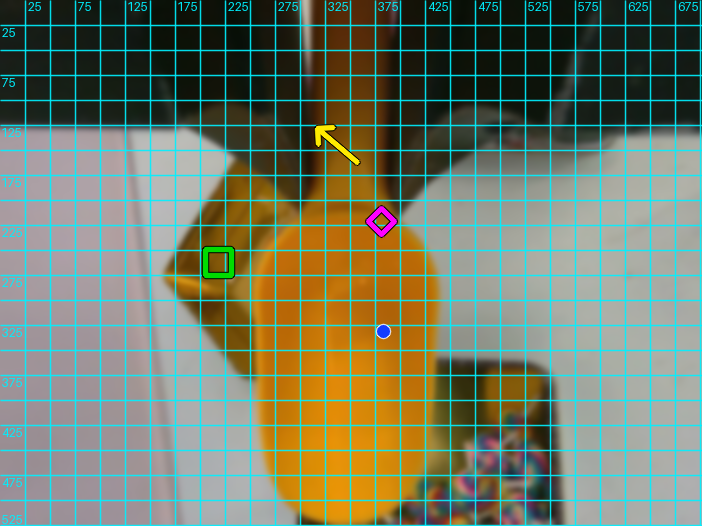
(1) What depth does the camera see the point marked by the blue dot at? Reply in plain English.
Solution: That's 13.4 centimetres.
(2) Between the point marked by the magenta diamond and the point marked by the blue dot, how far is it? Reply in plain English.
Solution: About 3.6 centimetres apart.
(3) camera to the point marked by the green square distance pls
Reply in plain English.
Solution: Maybe 47.3 centimetres.
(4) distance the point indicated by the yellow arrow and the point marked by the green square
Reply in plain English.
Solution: About 37.8 centimetres apart.
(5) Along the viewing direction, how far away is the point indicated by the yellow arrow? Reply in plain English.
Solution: The depth is 12.1 centimetres.
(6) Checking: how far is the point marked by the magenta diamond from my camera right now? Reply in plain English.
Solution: The point marked by the magenta diamond sits about 12.1 centimetres away.
